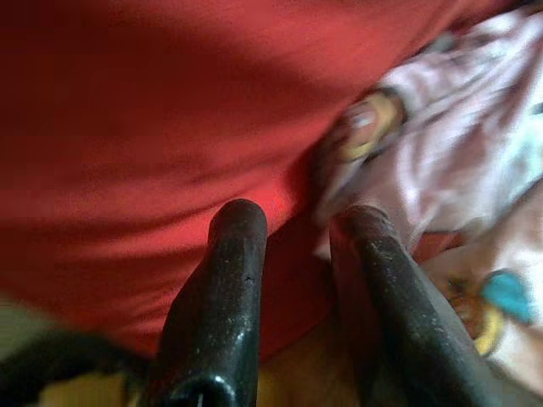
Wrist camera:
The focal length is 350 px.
Q: Work out how far point column 374, row 190 is from the camera's viewpoint.
[A] 52.2 cm
[B] 30.3 cm
A: [B] 30.3 cm
Q: Judge whether point column 249, row 280 lies more than 16 cm away from the camera.
[A] No
[B] Yes
A: [A] No
Q: Camera distance of point column 498, row 248?
[A] 14.9 cm
[B] 59.0 cm
[C] 29.6 cm
A: [C] 29.6 cm
Q: Now find how far point column 374, row 183 is from point column 478, row 109.
[A] 3.9 cm
[B] 7.0 cm
[C] 12.4 cm
A: [C] 12.4 cm
Q: Which is closer to where the photo was taken from, point column 478, row 109 or point column 211, row 196?
[A] point column 478, row 109
[B] point column 211, row 196
A: [B] point column 211, row 196
Q: Point column 374, row 190 to point column 469, row 253, how far?
[A] 10.7 cm
[B] 7.6 cm
A: [A] 10.7 cm
Q: Please tell me the depth of point column 374, row 183 as seen from the camera.
[A] 44.3 cm
[B] 30.5 cm
A: [B] 30.5 cm
